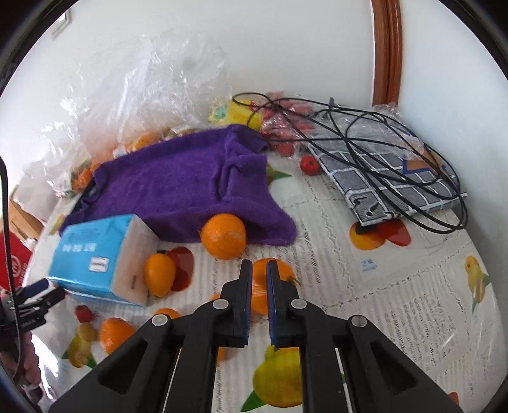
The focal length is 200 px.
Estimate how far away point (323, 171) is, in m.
0.255
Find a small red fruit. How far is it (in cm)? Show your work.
Position in the image: (310, 165)
Opposite edges: (301, 157), (318, 174)
Span in pixels = sqrt((318 - 301)^2 + (174 - 157)^2) = 24 px
Physical span: about 3.3 cm
Depth = focal length * physical span / span in pixels = 200 * 3.3 / 24 = 27.5 cm
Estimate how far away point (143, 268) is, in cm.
17.1
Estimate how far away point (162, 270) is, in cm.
16.2
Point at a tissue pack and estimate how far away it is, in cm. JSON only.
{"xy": [98, 254], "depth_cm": 13.8}
